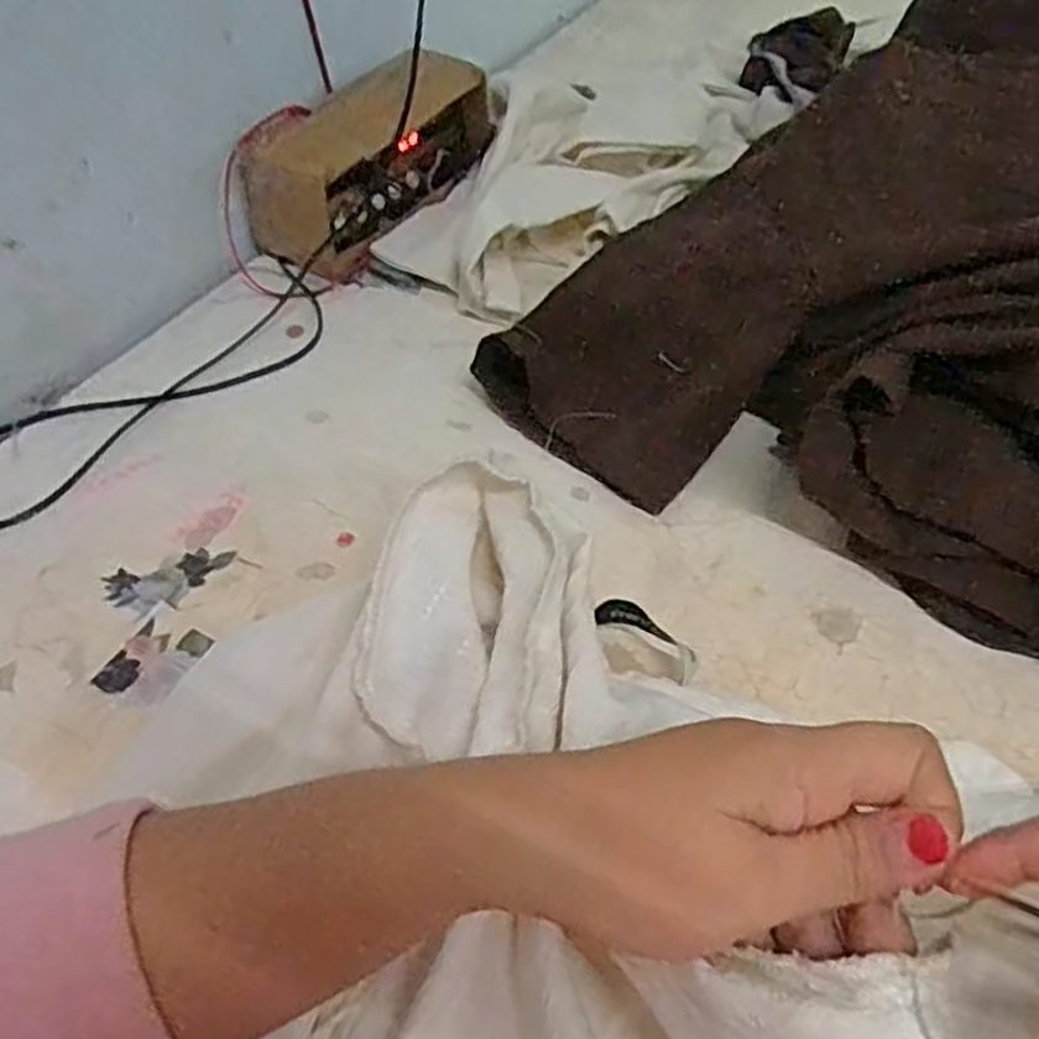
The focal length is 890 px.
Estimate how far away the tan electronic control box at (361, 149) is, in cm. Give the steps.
Opposite edges: (256, 249), (474, 64)
True span ≈ 20.4 cm
Apparent span = √((474 - 256)² + (249 - 64)²) = 286 px
Distance from the camera = focal length × true span / apparent span = 890 × 20.4 / 286 = 63.5 cm
